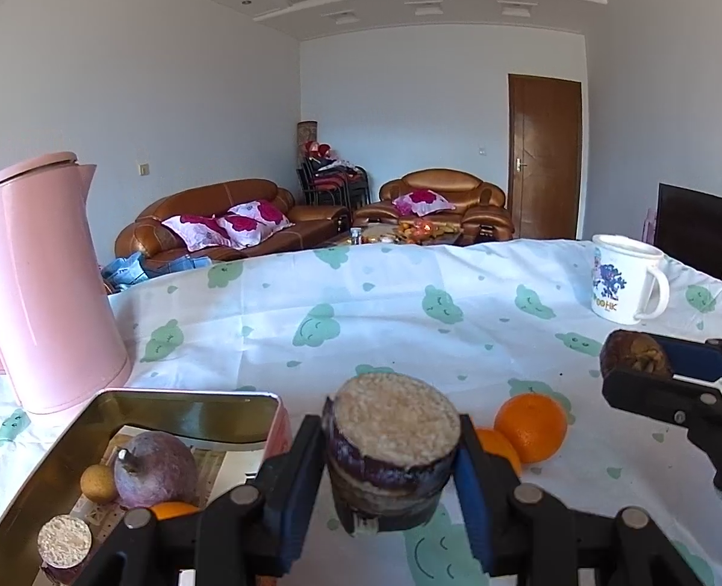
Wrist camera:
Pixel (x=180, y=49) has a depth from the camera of 245.4 cm.
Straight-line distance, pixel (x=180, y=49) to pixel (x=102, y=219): 167.1 cm.
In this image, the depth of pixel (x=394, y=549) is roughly 14.9 cm.
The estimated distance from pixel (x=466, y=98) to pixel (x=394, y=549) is 452.3 cm.
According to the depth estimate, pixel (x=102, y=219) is 212.7 cm from the camera.
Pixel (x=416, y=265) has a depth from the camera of 45.1 cm.
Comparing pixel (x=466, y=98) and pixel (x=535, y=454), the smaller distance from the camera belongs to pixel (x=535, y=454).
